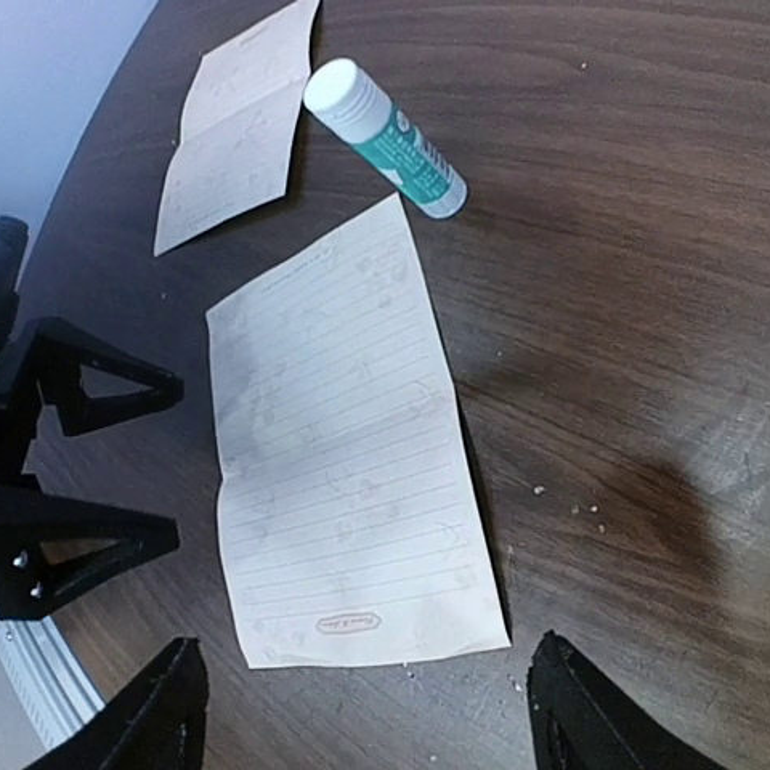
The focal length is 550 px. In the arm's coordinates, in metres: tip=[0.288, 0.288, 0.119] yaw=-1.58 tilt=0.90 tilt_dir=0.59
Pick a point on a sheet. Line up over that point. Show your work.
Sheet: at (353, 546)
Where the gripper would land: (543, 603)
Offset right in the image ≈ -0.083 m
Offset up in the image ≈ 0.024 m
Image right, in the arm's axes = (cos(yaw), sin(yaw)) = (cos(-1.58), sin(-1.58)) = (-0.009, -1.000)
Image up, in the arm's axes = (-sin(yaw), cos(yaw)) = (1.000, -0.009)
Move = offset right · image right + offset up · image up = -0.083 · (-0.009, -1.000) + 0.024 · (1.000, -0.009) = (0.025, 0.083) m
Target = tip + move = (0.288, 0.288) + (0.025, 0.083) = (0.313, 0.371) m
Length of the move = √(0.025² + 0.083²) = 0.087 m
Lined up already (within 0.02 m)? 0.087 ≥ 0.02, so no
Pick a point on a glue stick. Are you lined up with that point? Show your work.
Glue stick: at (345, 100)
Where the gripper would land: (543, 603)
Offset right in the image ≈ -0.019 m
Offset up in the image ≈ 0.163 m
Image right, in the arm's axes = (cos(yaw), sin(yaw)) = (cos(-1.58), sin(-1.58)) = (-0.009, -1.000)
Image up, in the arm's axes = (-sin(yaw), cos(yaw)) = (1.000, -0.009)
Move = offset right · image right + offset up · image up = -0.019 · (-0.009, -1.000) + 0.163 · (1.000, -0.009) = (0.163, 0.018) m
Target = tip + move = (0.288, 0.288) + (0.163, 0.018) = (0.451, 0.306) m
Length of the move = √(0.163² + 0.018²) = 0.164 m
Lined up (within 0.02 m)? 0.164 ≥ 0.02, so no
